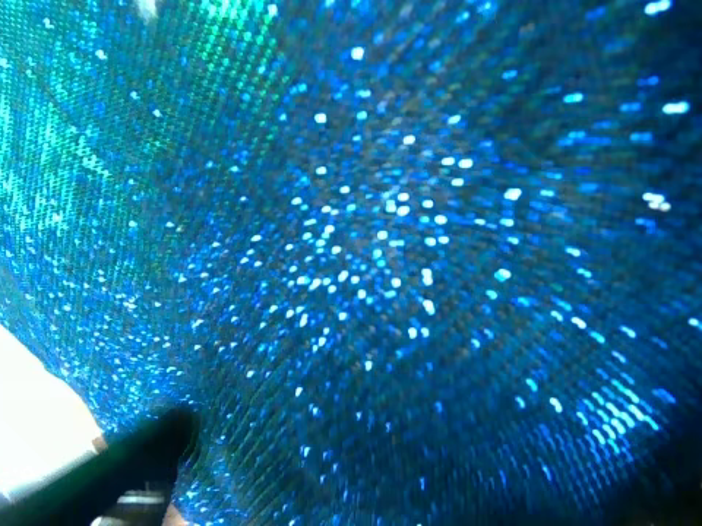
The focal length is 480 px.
The photo places pixel x=470, y=314 at a depth of 82 mm.
A string stretched from pixel x=546, y=490 to pixel x=600, y=100 would measure 64 mm.
The distance from pixel x=470, y=314 to pixel x=617, y=140 is 36 mm.
In this image, the depth of pixel x=557, y=354 is roughly 78 mm.
Pixel x=622, y=421 has a depth from the camera of 73 mm.
